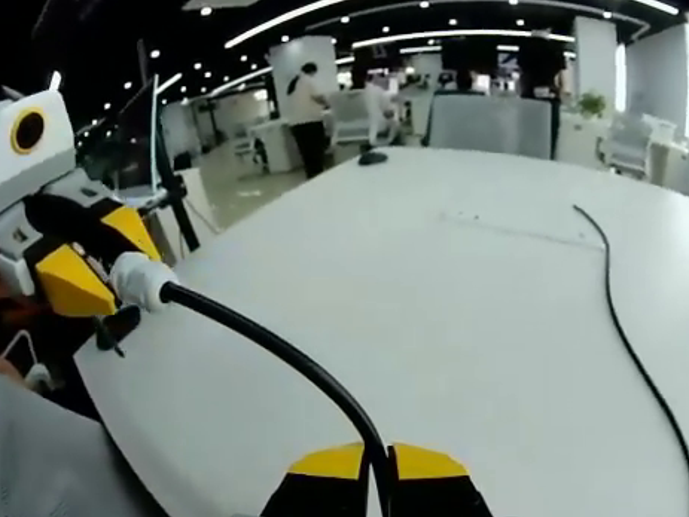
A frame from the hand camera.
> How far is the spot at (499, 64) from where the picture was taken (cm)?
about 246.7 cm
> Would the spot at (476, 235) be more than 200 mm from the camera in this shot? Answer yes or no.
yes
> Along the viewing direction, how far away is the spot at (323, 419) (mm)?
about 247 mm
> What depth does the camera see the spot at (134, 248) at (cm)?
about 14.2 cm
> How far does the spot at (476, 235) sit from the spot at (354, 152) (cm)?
about 298.3 cm
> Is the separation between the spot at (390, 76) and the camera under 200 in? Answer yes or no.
yes
